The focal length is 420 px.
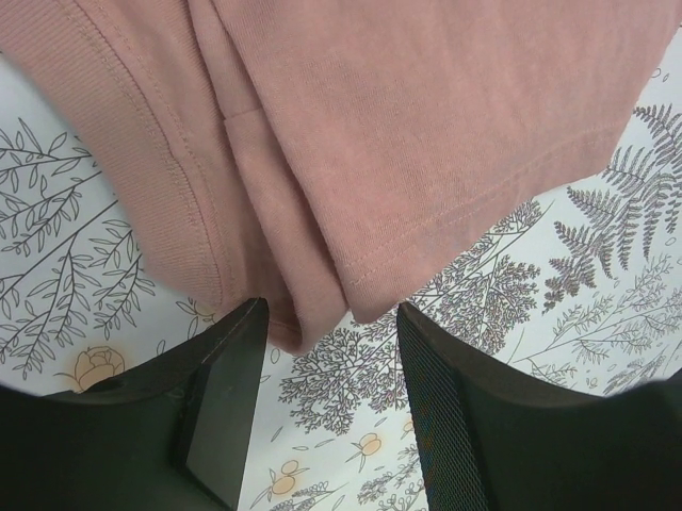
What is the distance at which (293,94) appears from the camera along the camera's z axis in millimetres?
118

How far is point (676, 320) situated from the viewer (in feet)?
0.951

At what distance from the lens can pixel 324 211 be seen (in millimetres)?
124

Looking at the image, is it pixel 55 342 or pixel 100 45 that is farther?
pixel 55 342

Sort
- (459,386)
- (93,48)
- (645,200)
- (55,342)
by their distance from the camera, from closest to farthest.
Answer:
(459,386) → (93,48) → (55,342) → (645,200)

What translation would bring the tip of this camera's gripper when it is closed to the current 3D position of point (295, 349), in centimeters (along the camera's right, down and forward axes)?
(-1.2, 1.5, 0.3)

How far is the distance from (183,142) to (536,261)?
17.8 centimetres

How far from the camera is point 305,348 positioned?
0.148m

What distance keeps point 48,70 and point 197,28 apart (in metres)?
0.042

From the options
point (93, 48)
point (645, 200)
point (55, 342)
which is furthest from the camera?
point (645, 200)

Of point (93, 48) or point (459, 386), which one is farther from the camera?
point (93, 48)

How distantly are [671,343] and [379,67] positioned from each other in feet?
1.031

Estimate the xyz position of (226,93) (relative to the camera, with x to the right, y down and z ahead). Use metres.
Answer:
(-0.031, -0.049, 0.122)

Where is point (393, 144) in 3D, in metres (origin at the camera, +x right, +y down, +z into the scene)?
(0.019, -0.035, 0.126)

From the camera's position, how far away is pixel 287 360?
177 mm

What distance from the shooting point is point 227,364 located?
9.8cm

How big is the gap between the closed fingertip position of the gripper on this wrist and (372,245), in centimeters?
3.3

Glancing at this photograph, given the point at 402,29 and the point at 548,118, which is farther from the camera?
the point at 548,118

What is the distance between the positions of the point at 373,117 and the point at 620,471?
0.349ft

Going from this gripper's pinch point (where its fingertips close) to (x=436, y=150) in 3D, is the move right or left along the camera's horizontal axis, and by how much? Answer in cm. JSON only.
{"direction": "right", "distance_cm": 3.4}

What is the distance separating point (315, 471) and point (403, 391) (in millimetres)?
59

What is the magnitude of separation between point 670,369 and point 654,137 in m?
0.197

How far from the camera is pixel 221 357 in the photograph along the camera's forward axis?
0.305 feet

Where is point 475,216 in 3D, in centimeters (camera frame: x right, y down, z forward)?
(5.1, -1.5, 14.9)

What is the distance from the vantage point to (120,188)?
127 mm

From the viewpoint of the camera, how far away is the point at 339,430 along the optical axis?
0.203m

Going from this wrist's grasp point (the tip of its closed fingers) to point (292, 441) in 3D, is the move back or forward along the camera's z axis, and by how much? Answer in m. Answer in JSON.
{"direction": "forward", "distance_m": 0.045}
